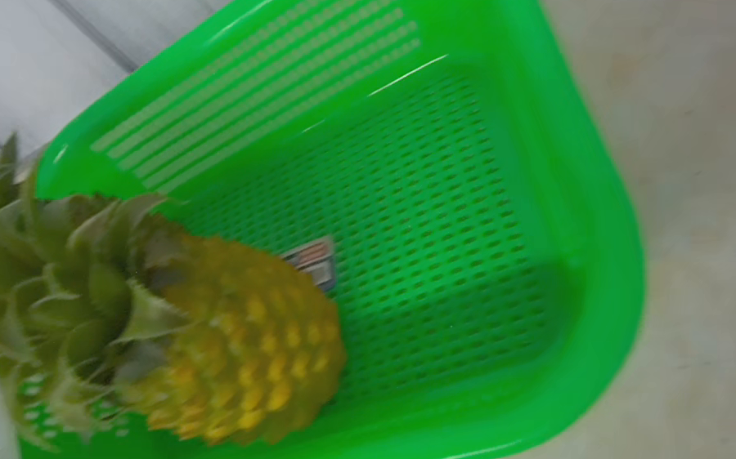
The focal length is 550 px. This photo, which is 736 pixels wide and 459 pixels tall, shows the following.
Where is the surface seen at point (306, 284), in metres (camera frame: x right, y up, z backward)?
(-0.034, -0.027, -0.291)

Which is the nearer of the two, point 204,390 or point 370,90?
point 204,390

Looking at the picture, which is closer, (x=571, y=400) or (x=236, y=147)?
(x=571, y=400)

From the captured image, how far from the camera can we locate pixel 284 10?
1.036ft

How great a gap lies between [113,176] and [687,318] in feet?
1.215

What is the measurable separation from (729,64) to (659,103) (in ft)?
0.109

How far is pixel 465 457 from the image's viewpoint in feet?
0.636

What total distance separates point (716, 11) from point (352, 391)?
26.5cm

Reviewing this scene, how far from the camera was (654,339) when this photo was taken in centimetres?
25.3

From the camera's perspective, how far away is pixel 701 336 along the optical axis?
0.246 m

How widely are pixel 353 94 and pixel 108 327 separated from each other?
0.219 meters

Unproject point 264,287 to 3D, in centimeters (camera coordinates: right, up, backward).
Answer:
(-5.0, -2.6, -26.1)

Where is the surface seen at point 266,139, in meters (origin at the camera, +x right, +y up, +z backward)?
(-0.075, 0.060, -0.391)

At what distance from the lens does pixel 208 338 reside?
0.762 ft

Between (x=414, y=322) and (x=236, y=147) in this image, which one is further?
(x=236, y=147)

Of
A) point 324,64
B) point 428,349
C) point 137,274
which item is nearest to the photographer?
point 137,274

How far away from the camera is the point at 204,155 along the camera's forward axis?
400 mm

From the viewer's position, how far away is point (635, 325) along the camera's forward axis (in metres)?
0.178

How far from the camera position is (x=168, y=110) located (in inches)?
14.39

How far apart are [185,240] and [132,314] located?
0.159 ft

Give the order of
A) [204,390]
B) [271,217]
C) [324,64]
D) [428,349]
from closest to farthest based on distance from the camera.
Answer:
1. [204,390]
2. [428,349]
3. [324,64]
4. [271,217]

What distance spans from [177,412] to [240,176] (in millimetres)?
199

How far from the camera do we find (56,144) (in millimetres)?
382
